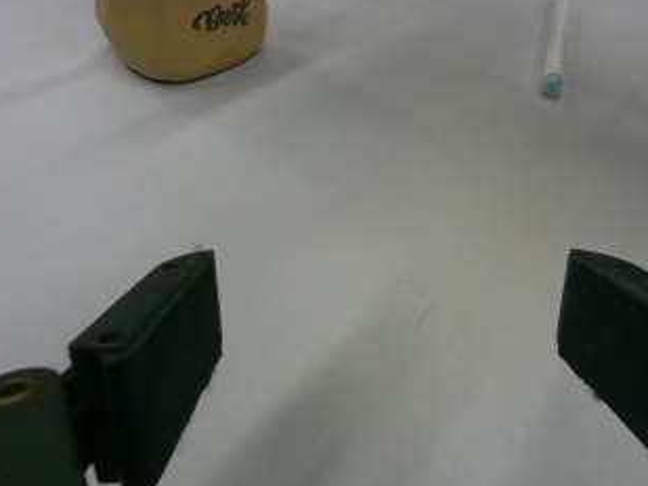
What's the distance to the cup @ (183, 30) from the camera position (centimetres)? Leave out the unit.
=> 21.5
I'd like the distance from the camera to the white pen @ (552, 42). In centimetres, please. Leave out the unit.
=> 29.1
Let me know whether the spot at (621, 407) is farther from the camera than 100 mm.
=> No.
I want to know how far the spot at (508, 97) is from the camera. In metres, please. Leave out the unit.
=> 0.265
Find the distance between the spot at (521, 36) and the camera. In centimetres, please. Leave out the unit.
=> 31.6
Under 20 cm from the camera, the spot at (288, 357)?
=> Yes.
